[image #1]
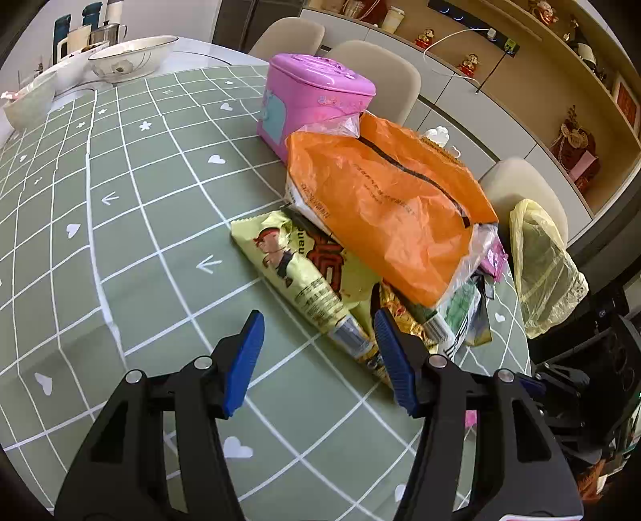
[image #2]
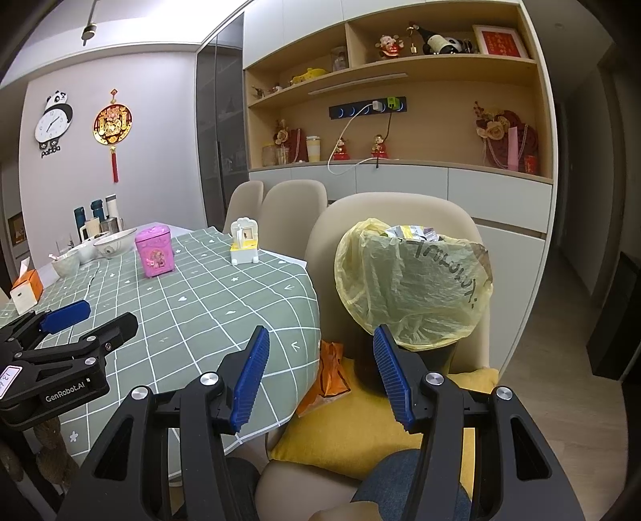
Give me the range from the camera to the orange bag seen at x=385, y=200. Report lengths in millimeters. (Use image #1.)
around 149 millimetres

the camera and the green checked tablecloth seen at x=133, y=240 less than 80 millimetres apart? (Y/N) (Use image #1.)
N

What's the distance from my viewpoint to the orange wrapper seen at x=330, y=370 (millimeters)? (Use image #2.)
around 418 millimetres

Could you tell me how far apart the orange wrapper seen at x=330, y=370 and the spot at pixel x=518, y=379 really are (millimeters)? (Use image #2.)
around 1192 millimetres

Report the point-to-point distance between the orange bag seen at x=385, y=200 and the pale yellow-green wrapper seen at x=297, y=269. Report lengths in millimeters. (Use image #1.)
around 70 millimetres

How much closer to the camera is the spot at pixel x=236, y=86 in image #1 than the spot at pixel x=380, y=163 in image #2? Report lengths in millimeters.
661 millimetres

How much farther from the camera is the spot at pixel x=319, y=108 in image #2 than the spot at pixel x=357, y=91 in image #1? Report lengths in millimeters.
1161 millimetres

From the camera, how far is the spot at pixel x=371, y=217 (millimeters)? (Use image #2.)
around 498 millimetres

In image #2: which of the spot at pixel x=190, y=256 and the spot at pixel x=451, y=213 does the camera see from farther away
the spot at pixel x=190, y=256

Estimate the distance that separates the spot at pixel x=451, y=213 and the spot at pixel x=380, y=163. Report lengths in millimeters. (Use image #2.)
around 597 millimetres

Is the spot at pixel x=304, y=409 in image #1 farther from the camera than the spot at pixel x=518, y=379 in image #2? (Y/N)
N

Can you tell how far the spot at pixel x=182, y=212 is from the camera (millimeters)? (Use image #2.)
around 2023 millimetres

